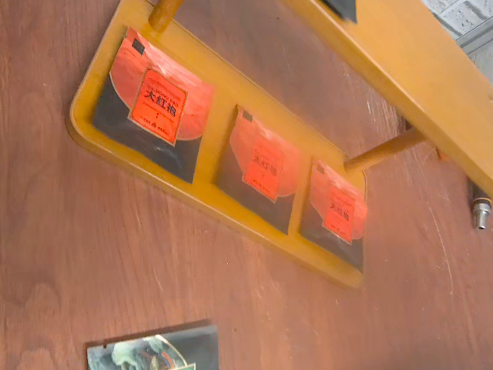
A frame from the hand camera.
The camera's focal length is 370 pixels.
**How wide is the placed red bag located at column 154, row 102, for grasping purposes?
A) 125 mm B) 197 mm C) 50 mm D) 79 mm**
D

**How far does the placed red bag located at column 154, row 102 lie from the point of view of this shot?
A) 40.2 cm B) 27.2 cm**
B

